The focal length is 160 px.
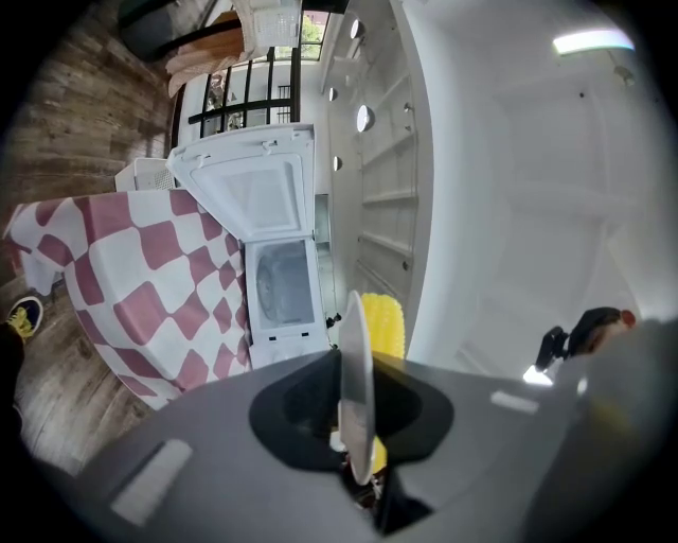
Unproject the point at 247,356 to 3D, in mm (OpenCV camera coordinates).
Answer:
(-279, 256, 404)

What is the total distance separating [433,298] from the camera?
1.77 metres

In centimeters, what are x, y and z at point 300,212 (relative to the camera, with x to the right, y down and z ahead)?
(-10.2, -14.8, 38.1)

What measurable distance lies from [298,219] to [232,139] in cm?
25.8

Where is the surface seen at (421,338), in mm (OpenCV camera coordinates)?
(1125, 949, 2009)

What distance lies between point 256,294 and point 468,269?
232.9 cm

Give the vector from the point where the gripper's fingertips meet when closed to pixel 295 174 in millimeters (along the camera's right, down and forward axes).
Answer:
(-90, -227, 145)

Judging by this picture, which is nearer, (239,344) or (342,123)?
(239,344)

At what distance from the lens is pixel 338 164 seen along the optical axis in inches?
180.08

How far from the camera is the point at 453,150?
114.7cm

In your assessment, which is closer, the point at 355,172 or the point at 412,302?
the point at 412,302

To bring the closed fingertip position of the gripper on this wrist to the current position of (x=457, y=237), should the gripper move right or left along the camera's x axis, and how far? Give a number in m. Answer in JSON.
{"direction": "right", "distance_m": 1.276}

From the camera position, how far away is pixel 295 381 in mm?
65

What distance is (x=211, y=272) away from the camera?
308 millimetres

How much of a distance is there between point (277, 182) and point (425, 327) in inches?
89.82

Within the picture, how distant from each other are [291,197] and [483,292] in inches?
111.74

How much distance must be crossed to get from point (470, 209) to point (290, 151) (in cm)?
201.7

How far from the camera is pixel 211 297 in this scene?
0.30 metres

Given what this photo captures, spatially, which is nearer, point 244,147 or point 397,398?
point 397,398

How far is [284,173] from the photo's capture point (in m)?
0.25

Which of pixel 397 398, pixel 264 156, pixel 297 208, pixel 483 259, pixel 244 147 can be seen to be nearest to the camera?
pixel 397 398

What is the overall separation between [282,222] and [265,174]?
7.43 inches

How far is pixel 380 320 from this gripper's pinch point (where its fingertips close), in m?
0.03

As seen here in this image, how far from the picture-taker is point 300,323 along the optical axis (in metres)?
0.47

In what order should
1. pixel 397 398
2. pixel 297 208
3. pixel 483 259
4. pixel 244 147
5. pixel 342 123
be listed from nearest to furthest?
pixel 397 398 < pixel 244 147 < pixel 297 208 < pixel 483 259 < pixel 342 123

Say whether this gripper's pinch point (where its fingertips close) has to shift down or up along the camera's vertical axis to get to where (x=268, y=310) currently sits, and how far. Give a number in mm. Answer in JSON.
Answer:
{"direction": "down", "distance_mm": 69}

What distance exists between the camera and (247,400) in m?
0.04
